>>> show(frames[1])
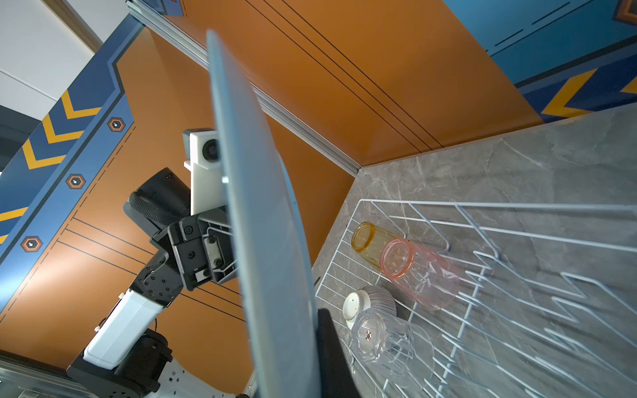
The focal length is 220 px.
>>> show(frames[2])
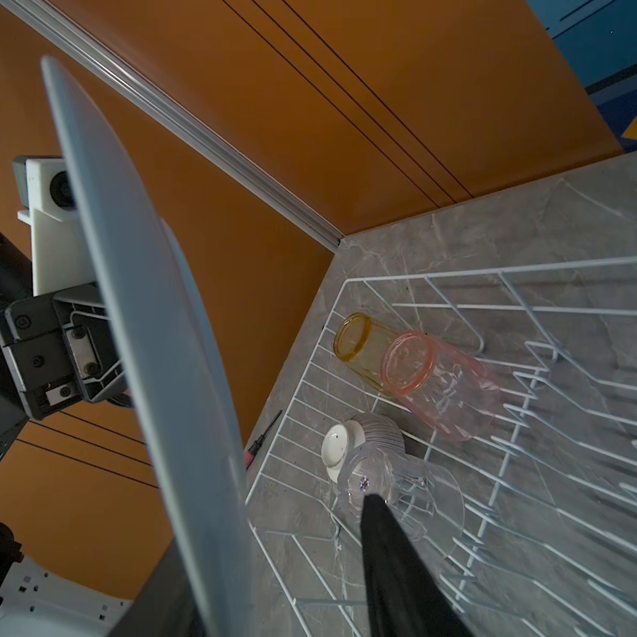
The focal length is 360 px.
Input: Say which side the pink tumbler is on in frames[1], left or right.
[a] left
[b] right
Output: b
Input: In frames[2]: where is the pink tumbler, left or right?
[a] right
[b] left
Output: a
